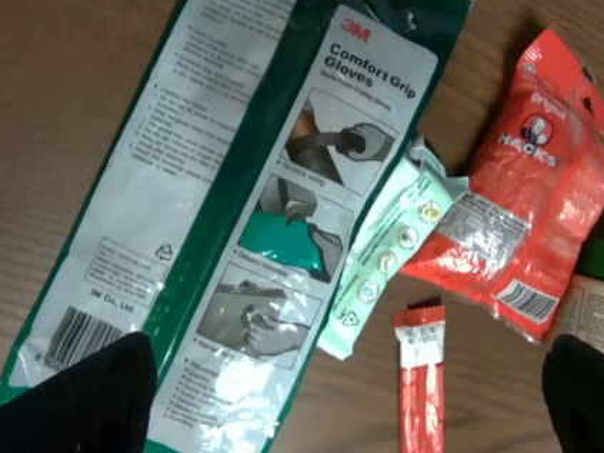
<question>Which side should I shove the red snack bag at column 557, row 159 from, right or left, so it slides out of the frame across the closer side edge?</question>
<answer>left</answer>
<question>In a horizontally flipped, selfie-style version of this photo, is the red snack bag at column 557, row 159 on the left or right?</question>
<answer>left</answer>
